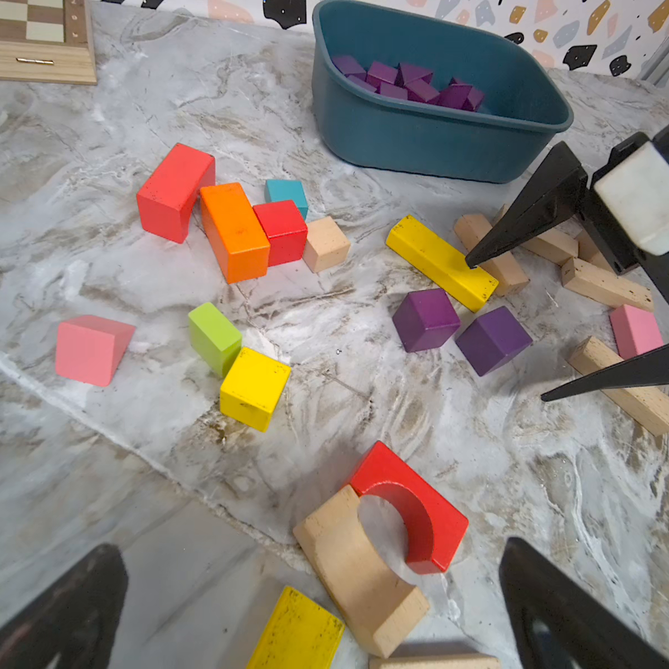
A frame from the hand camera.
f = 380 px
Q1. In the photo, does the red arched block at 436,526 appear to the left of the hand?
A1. nope

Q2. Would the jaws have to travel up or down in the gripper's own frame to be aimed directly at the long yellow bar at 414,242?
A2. up

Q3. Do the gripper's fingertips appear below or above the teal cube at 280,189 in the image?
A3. below

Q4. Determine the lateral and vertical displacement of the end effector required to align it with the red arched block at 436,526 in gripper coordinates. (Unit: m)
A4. right by 0.059 metres and down by 0.066 metres

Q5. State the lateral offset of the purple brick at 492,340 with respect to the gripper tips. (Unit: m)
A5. right by 0.117 metres

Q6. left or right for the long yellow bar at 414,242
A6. right

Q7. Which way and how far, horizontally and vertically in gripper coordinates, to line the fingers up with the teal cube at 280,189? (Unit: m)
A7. left by 0.026 metres and up by 0.059 metres

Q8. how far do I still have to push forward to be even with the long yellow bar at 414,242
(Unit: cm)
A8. 23.7 centimetres

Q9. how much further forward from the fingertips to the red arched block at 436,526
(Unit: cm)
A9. 6.3 centimetres

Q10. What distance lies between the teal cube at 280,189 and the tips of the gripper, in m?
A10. 0.260 metres

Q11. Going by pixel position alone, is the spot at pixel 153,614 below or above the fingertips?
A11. below

